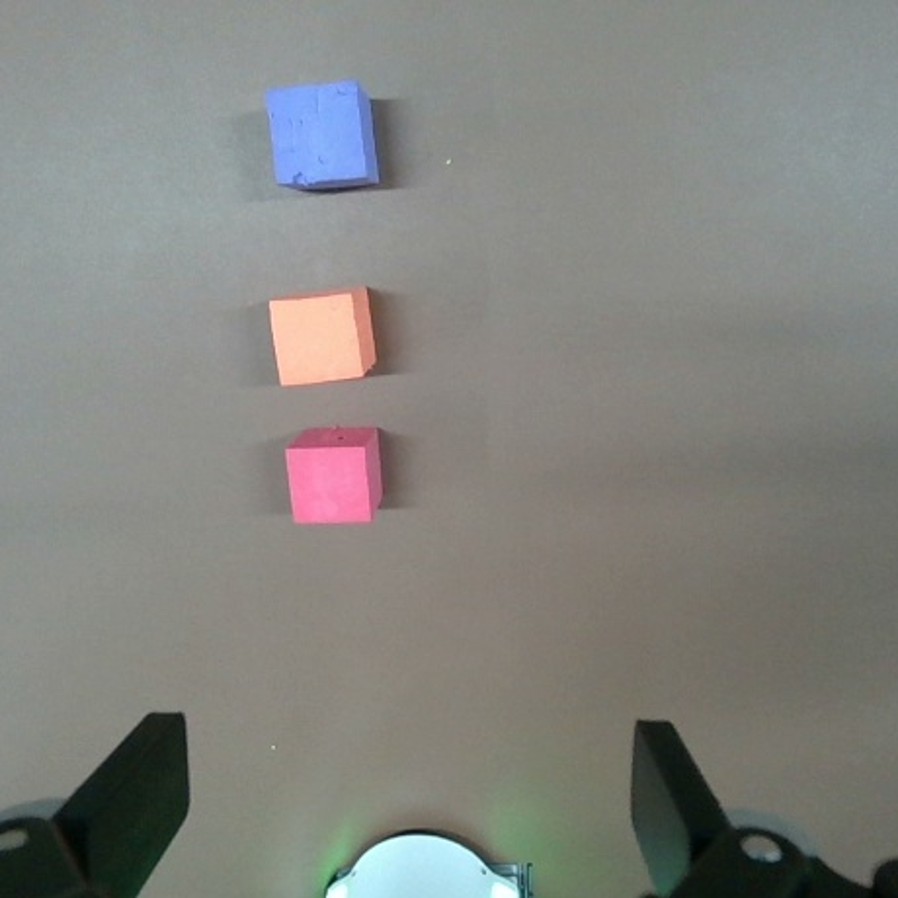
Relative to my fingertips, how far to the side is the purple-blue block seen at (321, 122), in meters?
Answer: 0.080 to the left
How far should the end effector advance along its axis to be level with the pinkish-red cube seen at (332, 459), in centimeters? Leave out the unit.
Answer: 39.7
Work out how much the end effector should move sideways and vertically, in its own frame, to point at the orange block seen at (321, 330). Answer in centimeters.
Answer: 8.6 to the left, 13.1 up
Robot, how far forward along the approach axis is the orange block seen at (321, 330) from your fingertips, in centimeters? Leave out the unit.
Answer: 37.4
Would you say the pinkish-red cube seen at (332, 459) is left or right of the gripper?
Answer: left
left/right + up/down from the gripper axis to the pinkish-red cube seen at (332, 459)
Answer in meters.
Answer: 0.083 to the left, 0.040 up
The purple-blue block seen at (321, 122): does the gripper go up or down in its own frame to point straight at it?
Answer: up
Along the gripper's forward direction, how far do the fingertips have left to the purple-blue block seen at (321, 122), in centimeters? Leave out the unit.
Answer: 35.0
